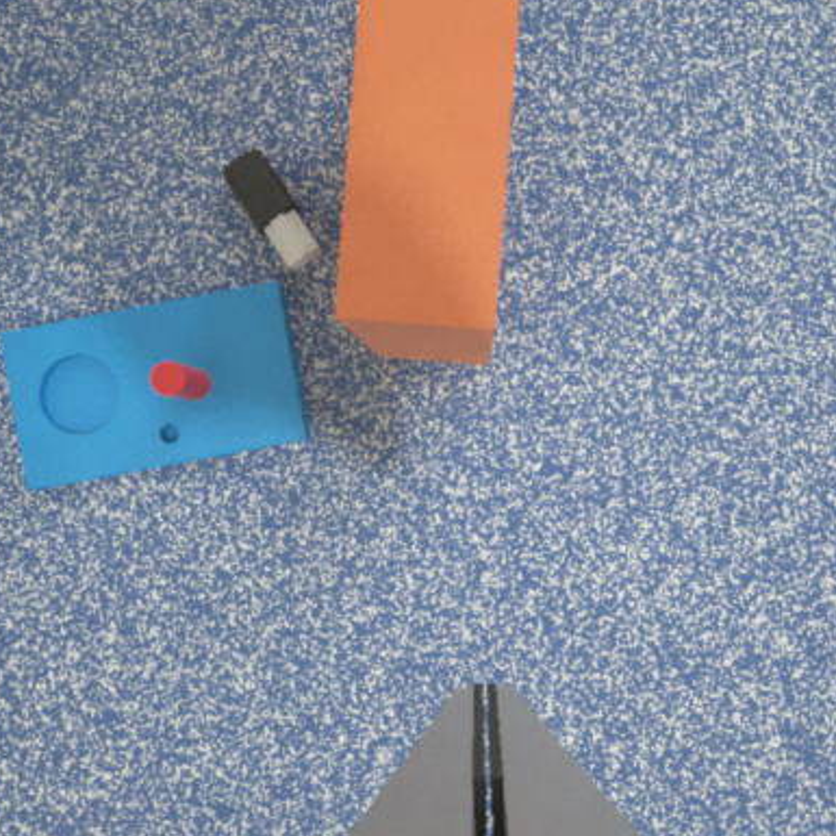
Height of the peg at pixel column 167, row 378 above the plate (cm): 2.4
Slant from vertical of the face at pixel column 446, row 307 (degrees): 90
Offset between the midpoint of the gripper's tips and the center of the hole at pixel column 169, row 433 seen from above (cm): 11.2
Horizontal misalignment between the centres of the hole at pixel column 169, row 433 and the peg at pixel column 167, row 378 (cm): 1.8
